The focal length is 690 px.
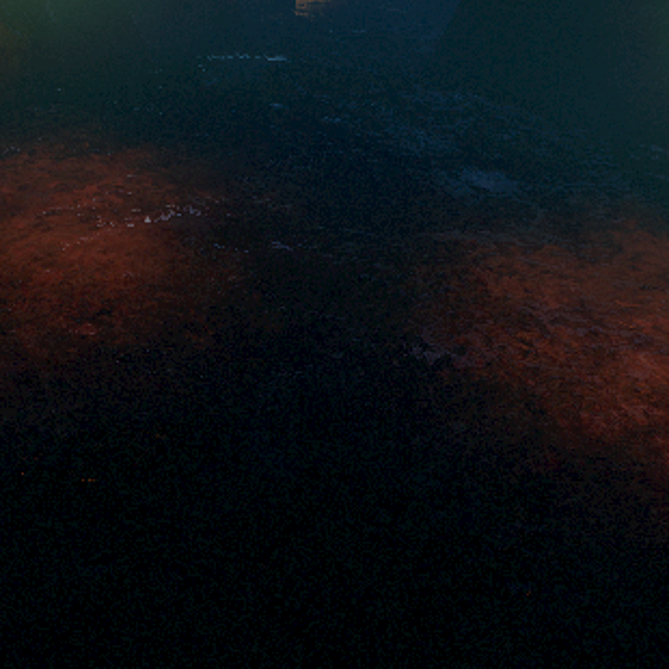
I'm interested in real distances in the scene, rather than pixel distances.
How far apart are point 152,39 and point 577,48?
8.33 m

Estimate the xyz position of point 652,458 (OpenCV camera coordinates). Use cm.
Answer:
(272, 115, 644)

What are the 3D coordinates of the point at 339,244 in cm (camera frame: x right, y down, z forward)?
(-1, -103, 890)

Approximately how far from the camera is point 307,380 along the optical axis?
6.46m

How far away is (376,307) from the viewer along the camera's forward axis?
7.66m

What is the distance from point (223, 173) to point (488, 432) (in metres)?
5.67

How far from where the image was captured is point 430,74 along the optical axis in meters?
15.9

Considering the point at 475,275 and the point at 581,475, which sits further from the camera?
the point at 475,275

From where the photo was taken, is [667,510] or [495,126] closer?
[667,510]

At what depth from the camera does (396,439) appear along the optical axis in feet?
19.9

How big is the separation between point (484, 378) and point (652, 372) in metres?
1.85

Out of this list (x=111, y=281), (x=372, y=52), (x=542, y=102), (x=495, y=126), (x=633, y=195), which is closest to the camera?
(x=111, y=281)

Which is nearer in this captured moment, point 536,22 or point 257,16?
point 536,22

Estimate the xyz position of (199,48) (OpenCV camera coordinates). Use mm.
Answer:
(-3026, -5959, 15720)

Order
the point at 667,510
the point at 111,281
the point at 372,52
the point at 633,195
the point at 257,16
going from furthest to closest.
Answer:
1. the point at 257,16
2. the point at 372,52
3. the point at 633,195
4. the point at 111,281
5. the point at 667,510

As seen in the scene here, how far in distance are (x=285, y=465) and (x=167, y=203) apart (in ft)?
15.8

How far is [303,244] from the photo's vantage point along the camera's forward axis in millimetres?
8727

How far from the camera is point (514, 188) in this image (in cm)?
1138

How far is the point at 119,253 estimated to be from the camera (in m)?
7.76

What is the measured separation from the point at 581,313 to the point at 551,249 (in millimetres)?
1463

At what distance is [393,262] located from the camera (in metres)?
8.42

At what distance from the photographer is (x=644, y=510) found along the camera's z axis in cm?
591

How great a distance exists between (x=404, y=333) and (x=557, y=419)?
5.54ft
